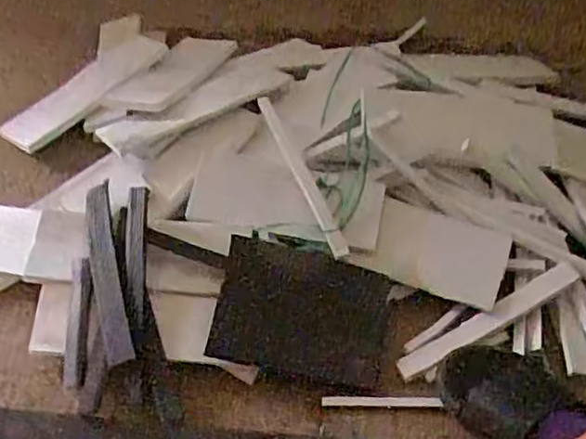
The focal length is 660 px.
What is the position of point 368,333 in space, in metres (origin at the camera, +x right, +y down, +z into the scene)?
(0.092, 0.141, 0.787)

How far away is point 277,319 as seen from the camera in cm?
78.7

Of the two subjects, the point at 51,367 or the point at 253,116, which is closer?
the point at 51,367

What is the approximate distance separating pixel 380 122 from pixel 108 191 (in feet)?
1.222

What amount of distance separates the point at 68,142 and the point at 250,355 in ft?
1.479

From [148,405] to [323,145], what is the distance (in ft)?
1.332

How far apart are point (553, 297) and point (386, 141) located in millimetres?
291

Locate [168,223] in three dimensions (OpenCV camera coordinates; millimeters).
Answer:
(-158, 8, 842)

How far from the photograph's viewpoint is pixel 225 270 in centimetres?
80.8

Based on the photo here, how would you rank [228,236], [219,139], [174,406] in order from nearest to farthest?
[174,406], [228,236], [219,139]

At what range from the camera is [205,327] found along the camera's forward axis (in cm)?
77.2

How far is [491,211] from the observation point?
2.821 ft

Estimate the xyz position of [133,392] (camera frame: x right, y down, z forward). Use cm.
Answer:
(-18.5, 20.2, 74.1)

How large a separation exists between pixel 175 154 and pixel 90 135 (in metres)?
0.145

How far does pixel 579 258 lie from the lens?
31.40 inches

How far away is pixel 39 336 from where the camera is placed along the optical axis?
2.550 ft

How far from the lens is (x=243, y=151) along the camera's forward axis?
0.933 metres

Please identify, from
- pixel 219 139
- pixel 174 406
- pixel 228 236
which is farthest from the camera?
pixel 219 139

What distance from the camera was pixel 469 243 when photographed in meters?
0.842

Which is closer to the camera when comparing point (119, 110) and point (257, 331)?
point (257, 331)

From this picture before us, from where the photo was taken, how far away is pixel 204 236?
0.838m

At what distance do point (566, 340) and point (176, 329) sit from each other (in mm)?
469

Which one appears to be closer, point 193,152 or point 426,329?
point 426,329
